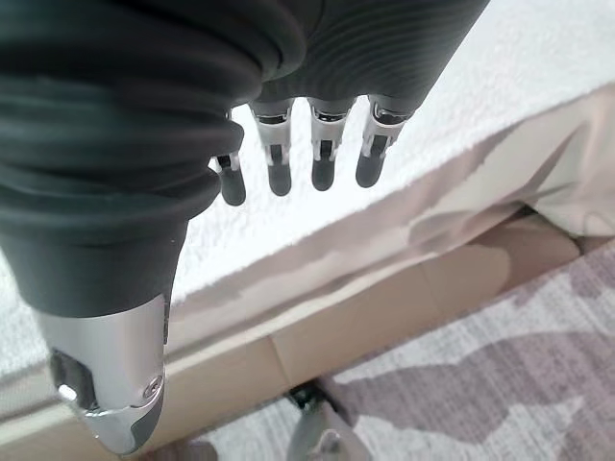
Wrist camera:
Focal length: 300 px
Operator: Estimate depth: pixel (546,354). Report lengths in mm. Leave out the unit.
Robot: 607
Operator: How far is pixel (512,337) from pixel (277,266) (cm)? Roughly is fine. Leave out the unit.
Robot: 60
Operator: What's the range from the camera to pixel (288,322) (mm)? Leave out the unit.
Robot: 393
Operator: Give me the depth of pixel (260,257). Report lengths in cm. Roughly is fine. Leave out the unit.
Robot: 26
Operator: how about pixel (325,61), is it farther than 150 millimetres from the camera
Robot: no
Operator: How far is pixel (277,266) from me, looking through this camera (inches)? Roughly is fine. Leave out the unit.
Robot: 11
